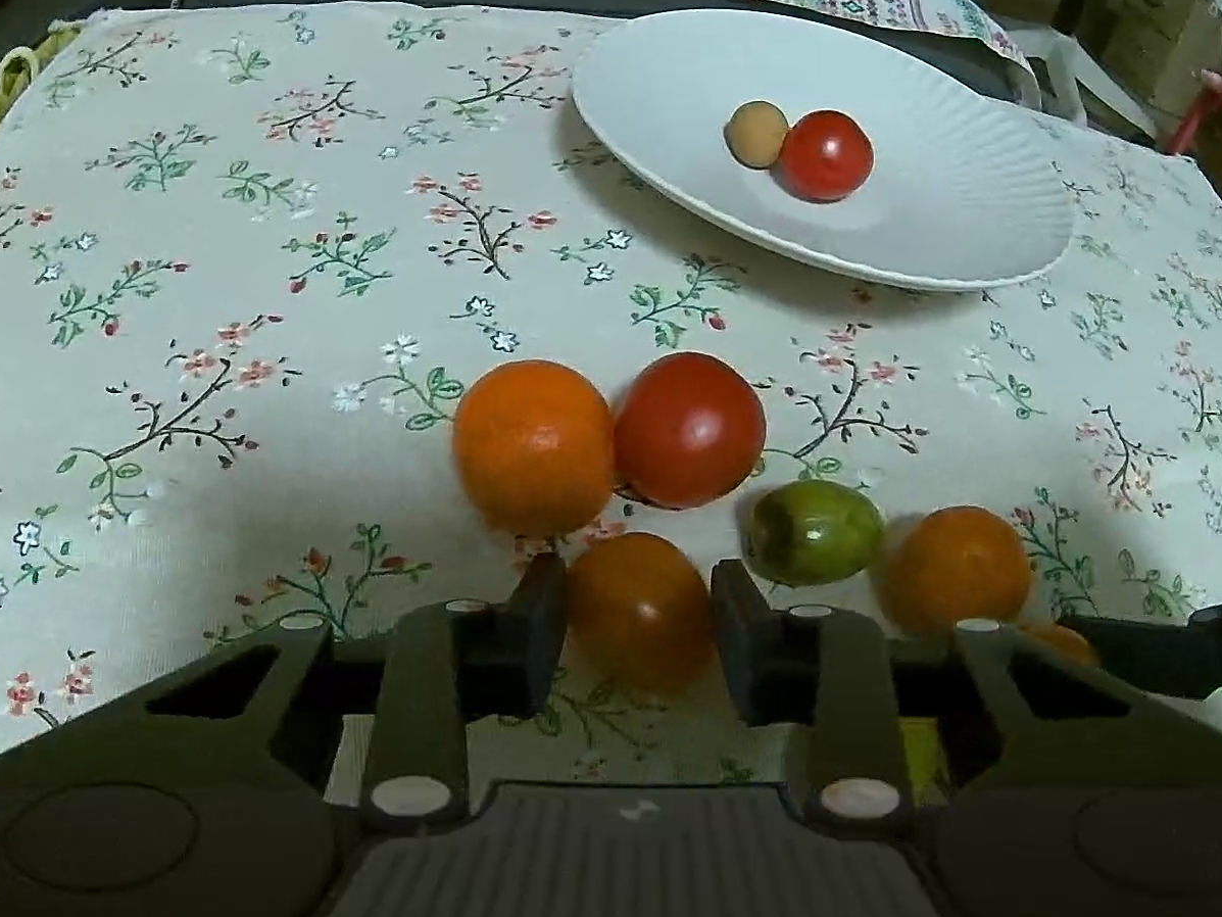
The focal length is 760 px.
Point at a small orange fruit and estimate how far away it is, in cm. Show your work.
Position in the image: (532, 441)
Edges: (533, 360), (533, 536)
Span in the image = 536 - 360 = 176 px
Real span ≈ 4.2 cm
Distance = focal length × real span / span in the image = 760 × 4.2 / 176 = 18.1 cm
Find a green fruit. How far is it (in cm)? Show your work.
Position in the image: (815, 533)
Edges: (815, 479), (815, 584)
Span in the image = 584 - 479 = 105 px
Real span ≈ 2.6 cm
Distance = focal length × real span / span in the image = 760 × 2.6 / 105 = 18.8 cm
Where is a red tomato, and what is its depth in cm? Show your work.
Position in the image: (690, 427)
Edges: (651, 501), (726, 365)
Span in the image = √((726 - 651)² + (501 - 365)²) = 155 px
Real span ≈ 4.0 cm
Distance = focal length × real span / span in the image = 760 × 4.0 / 155 = 19.6 cm
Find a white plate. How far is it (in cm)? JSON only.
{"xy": [963, 206], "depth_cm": 30.2}
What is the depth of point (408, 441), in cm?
19.9
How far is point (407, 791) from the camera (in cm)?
6.2
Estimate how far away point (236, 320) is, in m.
0.22
